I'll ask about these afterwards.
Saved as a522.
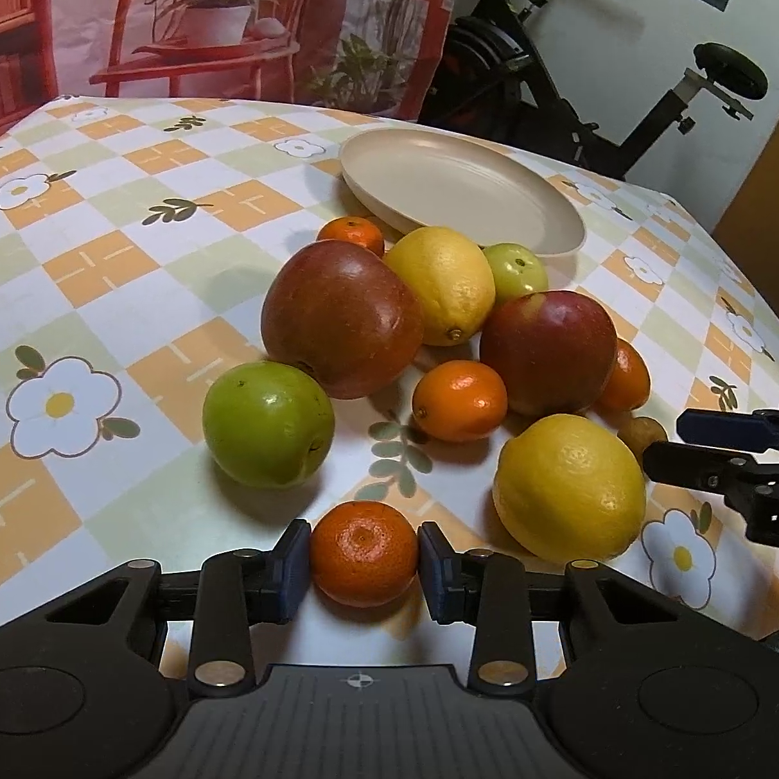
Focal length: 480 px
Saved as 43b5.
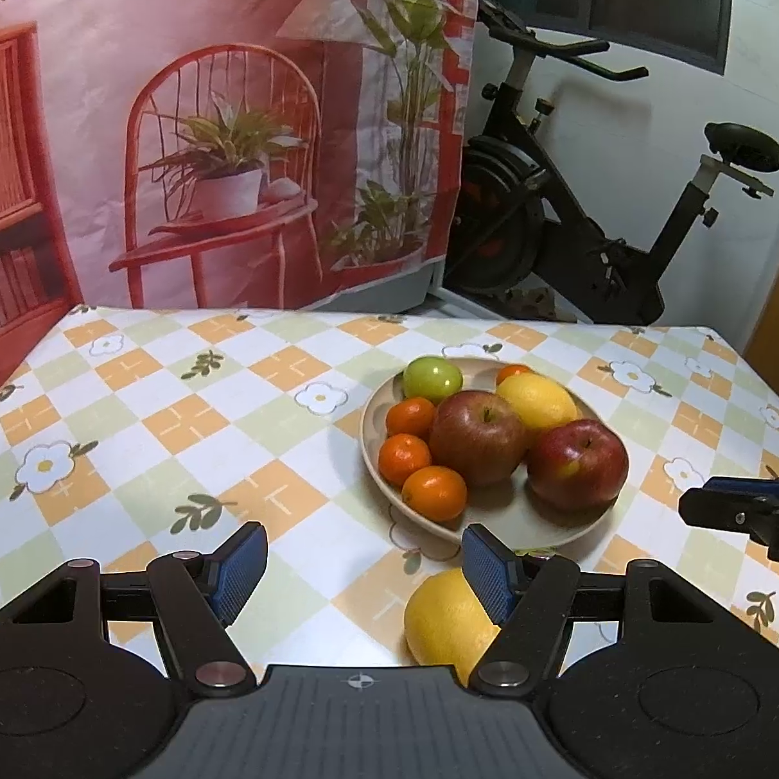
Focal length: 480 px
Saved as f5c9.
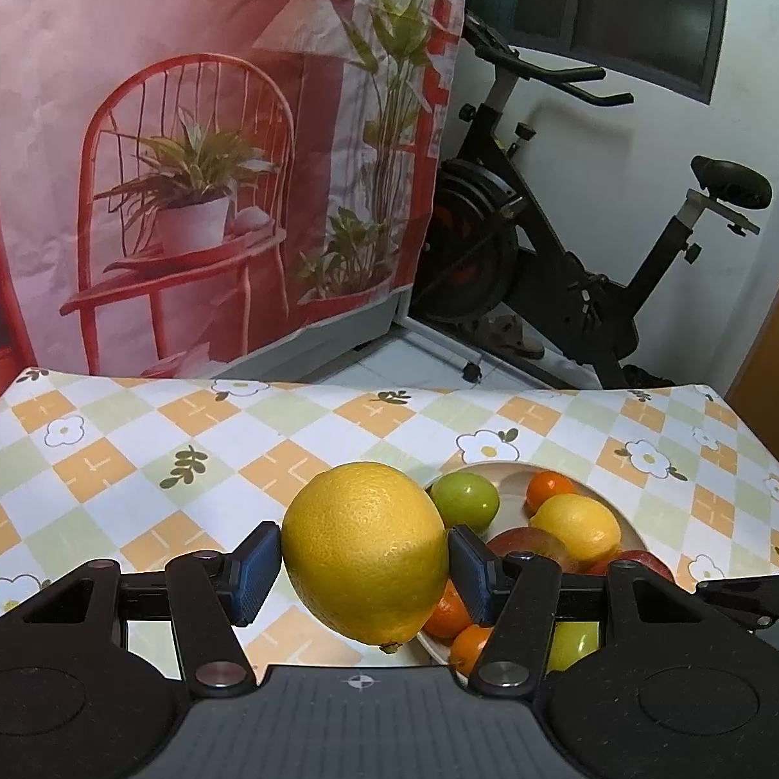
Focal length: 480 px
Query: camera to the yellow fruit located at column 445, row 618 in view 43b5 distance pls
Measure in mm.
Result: The depth is 209 millimetres.
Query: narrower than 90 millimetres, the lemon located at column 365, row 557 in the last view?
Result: Yes.
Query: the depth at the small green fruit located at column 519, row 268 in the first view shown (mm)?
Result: Around 241 millimetres.
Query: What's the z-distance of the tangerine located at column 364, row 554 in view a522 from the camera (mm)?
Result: Roughly 137 millimetres.
